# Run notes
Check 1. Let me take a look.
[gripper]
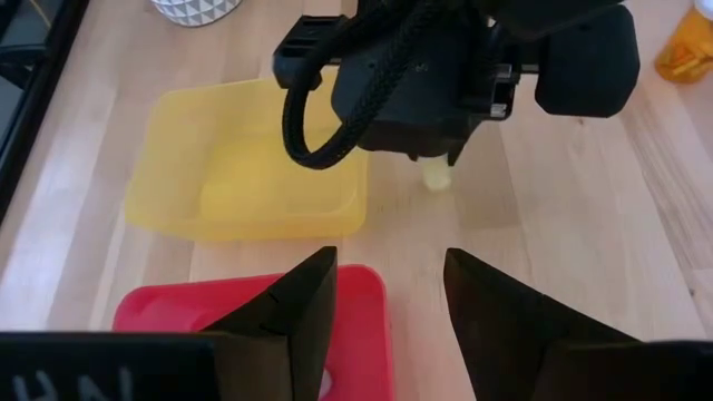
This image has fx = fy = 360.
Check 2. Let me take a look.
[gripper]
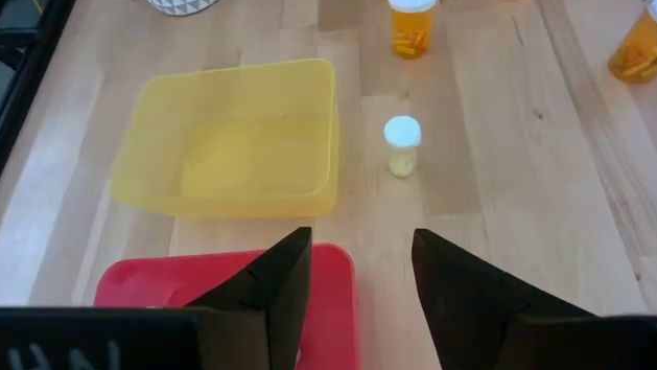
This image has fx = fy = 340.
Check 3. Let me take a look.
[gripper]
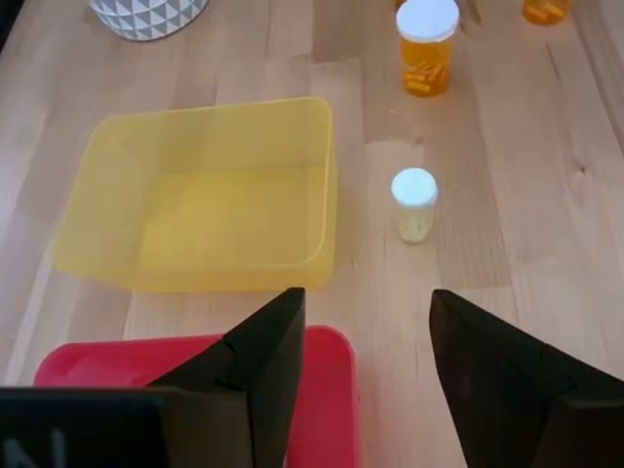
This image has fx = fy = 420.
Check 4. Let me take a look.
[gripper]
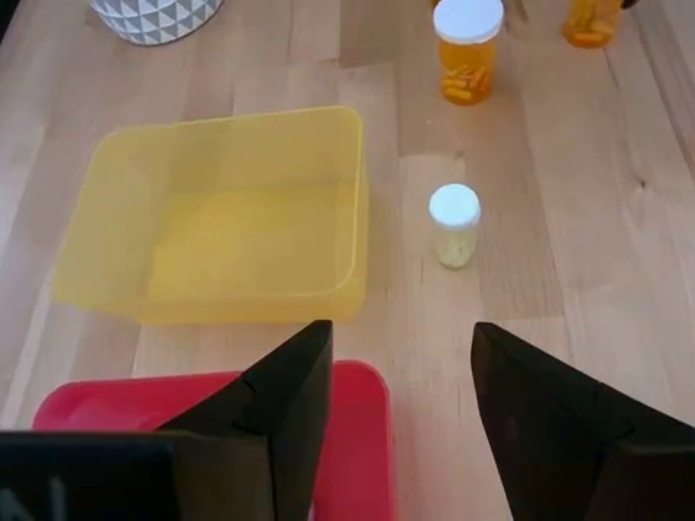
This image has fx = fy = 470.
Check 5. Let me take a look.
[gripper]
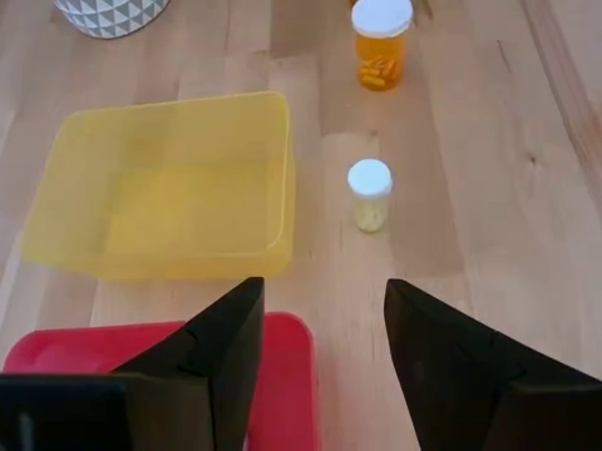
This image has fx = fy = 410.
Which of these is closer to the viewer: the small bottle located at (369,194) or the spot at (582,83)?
The small bottle located at (369,194).
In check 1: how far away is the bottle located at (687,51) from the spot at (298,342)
36.8cm.
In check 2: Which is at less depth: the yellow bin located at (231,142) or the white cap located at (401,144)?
The white cap.
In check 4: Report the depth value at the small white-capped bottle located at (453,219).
25.1cm.
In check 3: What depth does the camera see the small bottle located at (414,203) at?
25.1cm.
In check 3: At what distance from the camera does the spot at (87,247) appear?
30.1cm.
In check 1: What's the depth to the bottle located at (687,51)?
27.7cm.
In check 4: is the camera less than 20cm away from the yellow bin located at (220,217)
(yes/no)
No.
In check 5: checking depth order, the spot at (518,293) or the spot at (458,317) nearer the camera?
The spot at (458,317).
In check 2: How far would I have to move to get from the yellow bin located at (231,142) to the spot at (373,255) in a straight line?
18.6cm.
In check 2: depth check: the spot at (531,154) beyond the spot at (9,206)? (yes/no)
No.
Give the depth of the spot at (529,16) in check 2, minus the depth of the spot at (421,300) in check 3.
6.4cm.
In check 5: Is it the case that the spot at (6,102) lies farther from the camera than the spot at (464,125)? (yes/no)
Yes.
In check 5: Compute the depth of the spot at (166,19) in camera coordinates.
45.5cm.
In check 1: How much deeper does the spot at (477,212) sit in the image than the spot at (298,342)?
22.2cm.
